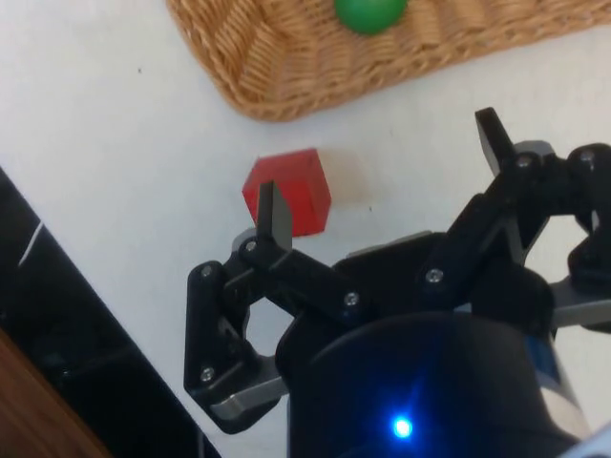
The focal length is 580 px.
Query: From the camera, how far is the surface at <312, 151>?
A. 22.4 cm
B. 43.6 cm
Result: B
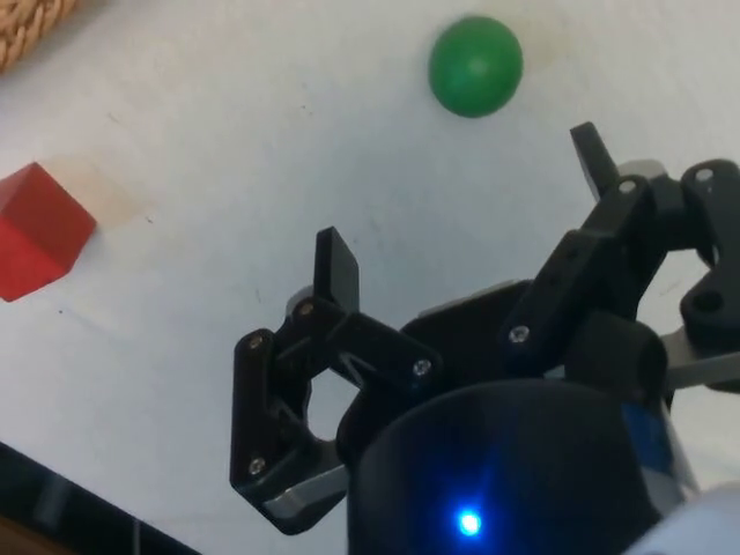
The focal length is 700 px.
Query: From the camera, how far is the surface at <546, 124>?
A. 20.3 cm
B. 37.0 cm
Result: B
